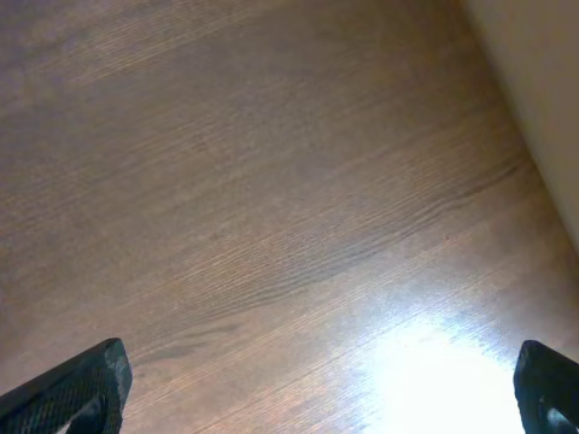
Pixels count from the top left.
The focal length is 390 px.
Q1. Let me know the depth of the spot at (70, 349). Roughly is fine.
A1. Roughly 379 mm

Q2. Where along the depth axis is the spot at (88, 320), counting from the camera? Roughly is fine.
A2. Roughly 381 mm

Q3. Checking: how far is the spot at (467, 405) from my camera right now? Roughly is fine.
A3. Roughly 407 mm

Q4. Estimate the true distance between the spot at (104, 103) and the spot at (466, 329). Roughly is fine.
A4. Roughly 437 mm

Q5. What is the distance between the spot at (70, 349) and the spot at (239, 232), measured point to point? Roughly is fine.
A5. Roughly 188 mm

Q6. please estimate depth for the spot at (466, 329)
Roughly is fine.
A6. Roughly 410 mm

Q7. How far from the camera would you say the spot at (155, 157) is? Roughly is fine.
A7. Roughly 391 mm

